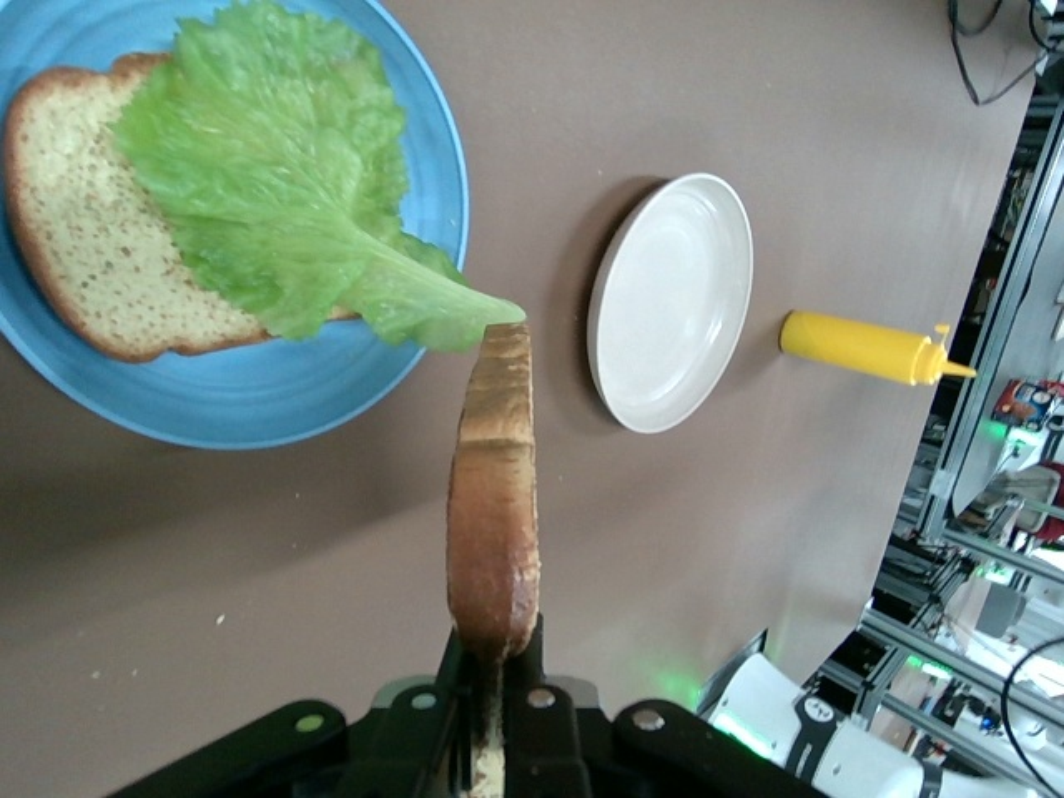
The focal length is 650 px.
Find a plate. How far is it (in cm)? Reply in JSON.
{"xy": [670, 298], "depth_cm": 52.0}
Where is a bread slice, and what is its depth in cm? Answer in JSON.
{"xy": [102, 256], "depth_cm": 22.9}
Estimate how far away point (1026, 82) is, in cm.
108.3
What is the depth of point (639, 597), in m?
0.656
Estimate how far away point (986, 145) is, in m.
1.040
